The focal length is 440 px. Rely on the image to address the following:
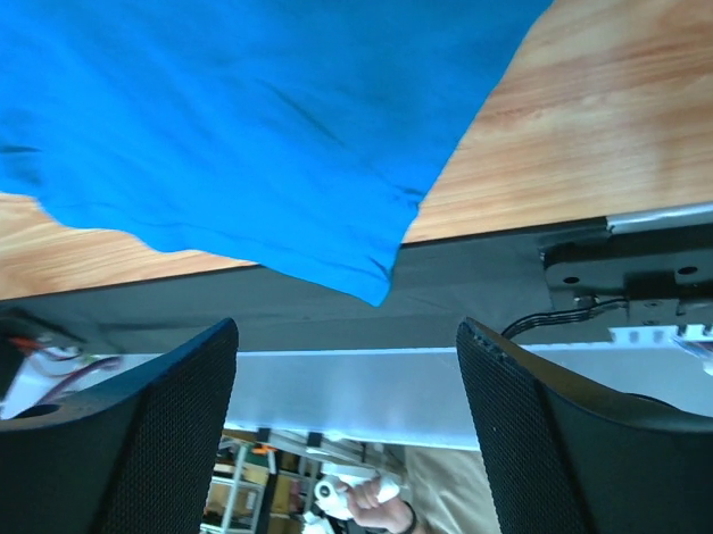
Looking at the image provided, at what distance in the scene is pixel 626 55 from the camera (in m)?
0.107

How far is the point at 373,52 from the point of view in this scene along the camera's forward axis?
116mm

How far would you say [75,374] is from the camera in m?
0.466

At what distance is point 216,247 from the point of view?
0.220 meters

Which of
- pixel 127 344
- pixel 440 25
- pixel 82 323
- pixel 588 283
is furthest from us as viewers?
pixel 127 344

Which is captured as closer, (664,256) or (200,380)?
(200,380)

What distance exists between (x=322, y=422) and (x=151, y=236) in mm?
499

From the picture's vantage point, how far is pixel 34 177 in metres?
0.186

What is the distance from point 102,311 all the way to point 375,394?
264 mm

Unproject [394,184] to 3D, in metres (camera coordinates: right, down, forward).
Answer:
(0.014, -0.030, 0.162)

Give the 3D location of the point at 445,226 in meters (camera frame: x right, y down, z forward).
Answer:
(0.037, -0.017, 0.183)

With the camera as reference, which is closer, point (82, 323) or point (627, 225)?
point (627, 225)

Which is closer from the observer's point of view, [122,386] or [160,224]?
[122,386]

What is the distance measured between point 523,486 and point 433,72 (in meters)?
0.103

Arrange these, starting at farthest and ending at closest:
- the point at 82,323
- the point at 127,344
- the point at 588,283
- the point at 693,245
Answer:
the point at 127,344
the point at 82,323
the point at 588,283
the point at 693,245

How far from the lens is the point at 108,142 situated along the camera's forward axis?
0.164 m

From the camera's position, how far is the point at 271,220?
194mm

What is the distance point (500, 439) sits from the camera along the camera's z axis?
4.17 inches

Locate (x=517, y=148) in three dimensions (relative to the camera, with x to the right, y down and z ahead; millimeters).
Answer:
(51, -37, 138)

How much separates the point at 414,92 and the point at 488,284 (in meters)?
0.117

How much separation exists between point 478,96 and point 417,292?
0.415 ft

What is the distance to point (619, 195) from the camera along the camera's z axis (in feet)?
0.494
